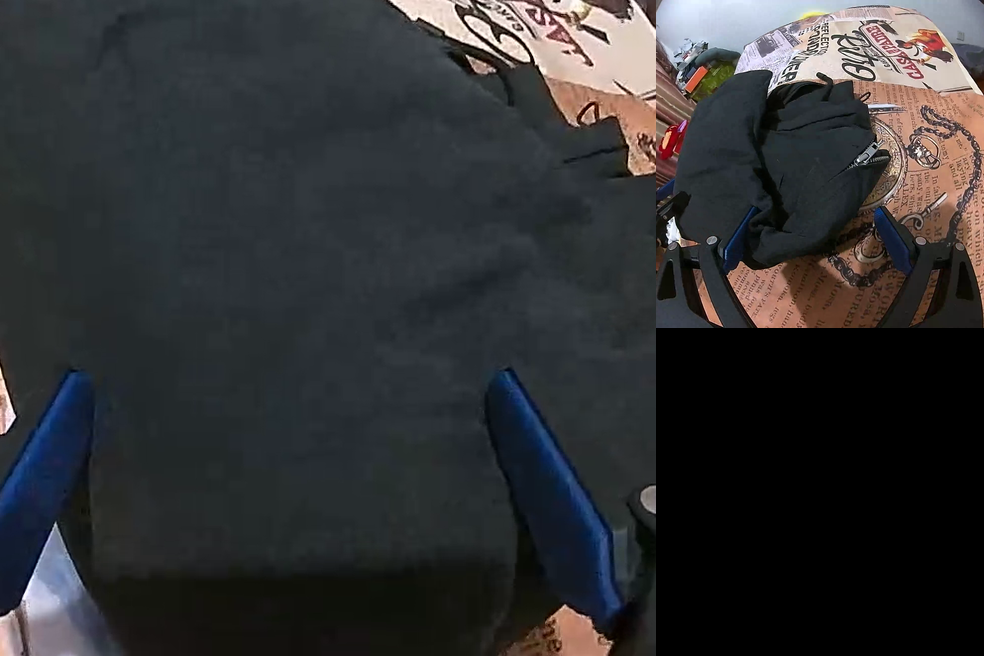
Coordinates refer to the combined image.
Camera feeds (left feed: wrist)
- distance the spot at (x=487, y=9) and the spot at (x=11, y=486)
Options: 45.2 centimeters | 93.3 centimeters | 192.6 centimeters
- 45.2 centimeters
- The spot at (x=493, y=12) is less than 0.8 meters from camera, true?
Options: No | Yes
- Yes
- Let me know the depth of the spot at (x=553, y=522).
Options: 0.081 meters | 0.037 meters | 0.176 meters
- 0.081 meters
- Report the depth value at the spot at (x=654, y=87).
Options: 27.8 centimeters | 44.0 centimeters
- 44.0 centimeters
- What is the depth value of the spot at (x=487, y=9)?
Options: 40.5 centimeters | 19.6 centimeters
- 40.5 centimeters
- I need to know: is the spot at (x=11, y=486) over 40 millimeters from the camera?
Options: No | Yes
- Yes
